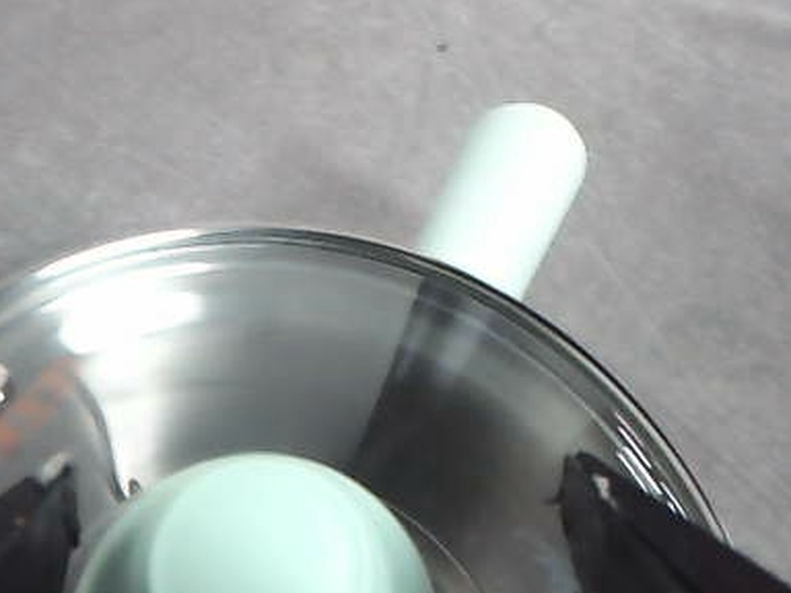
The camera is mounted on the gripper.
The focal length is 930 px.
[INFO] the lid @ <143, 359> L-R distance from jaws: 32 mm to the left.
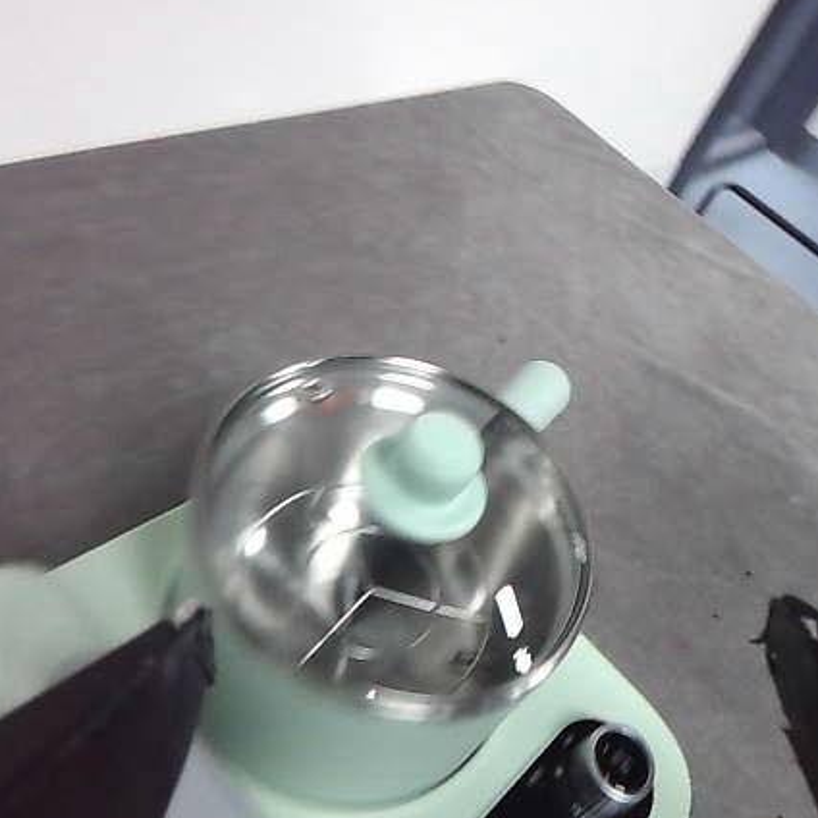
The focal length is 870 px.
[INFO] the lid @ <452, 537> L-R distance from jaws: 16 mm to the left.
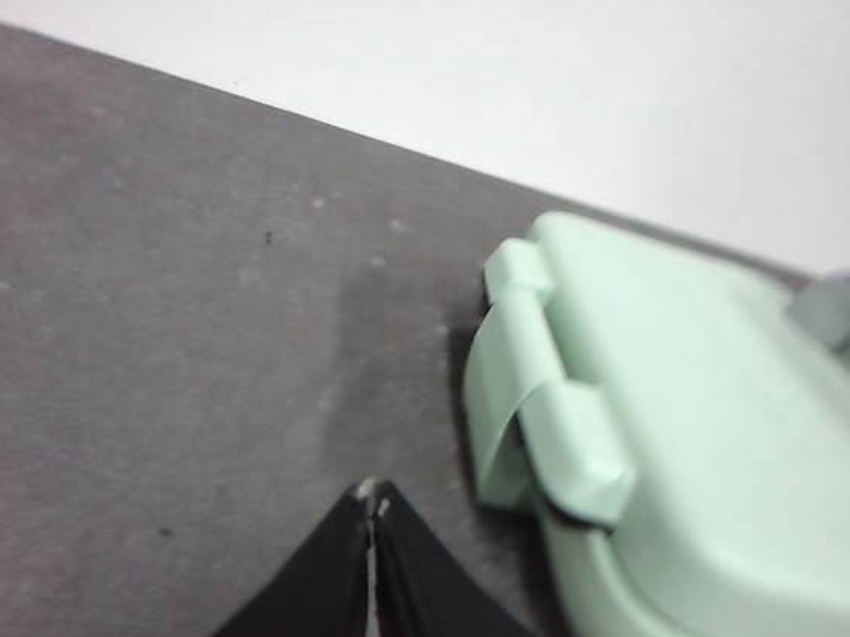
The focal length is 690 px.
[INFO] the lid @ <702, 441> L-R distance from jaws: 116 mm to the right.
